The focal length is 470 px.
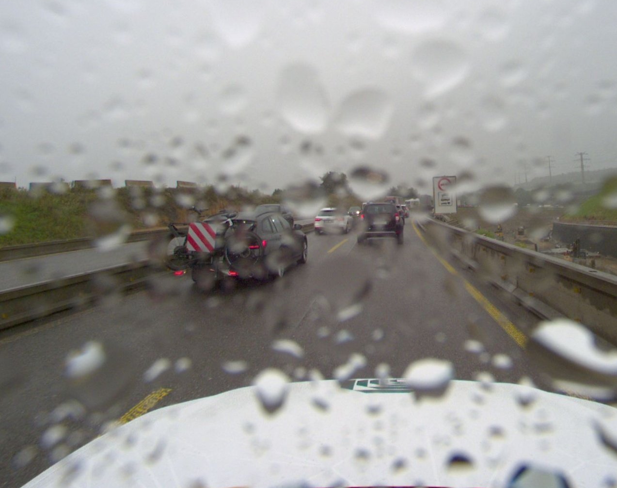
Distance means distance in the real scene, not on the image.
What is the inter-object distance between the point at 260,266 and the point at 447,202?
1807 cm

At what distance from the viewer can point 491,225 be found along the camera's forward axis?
23692mm

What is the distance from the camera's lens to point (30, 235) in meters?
26.8

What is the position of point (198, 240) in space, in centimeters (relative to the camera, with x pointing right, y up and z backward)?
(-178, 8, -833)

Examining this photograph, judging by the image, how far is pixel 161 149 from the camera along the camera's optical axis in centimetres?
814

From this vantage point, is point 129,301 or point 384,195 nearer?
point 129,301

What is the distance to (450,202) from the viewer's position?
24338mm

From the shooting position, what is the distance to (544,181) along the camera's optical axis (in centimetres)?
2235

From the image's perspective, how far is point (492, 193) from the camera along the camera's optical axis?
23.5 meters

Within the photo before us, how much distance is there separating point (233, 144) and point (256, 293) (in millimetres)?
2581

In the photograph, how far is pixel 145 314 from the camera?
26.7 feet

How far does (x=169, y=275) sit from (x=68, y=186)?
35.8 metres

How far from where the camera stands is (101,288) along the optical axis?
8.16m

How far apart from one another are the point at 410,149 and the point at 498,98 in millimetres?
5261

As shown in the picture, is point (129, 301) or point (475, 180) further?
point (475, 180)

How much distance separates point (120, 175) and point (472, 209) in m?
19.8

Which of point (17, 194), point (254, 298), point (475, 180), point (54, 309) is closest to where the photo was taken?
point (54, 309)

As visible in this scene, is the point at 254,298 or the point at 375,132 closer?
the point at 254,298

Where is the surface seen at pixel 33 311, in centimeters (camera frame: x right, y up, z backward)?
(-380, -89, -738)

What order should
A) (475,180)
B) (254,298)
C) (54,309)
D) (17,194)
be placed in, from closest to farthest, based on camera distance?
(54,309)
(254,298)
(475,180)
(17,194)

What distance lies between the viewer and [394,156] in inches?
969

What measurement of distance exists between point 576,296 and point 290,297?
4.78 meters

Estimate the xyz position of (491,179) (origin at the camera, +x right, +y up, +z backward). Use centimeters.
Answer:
(973, 333, -2344)
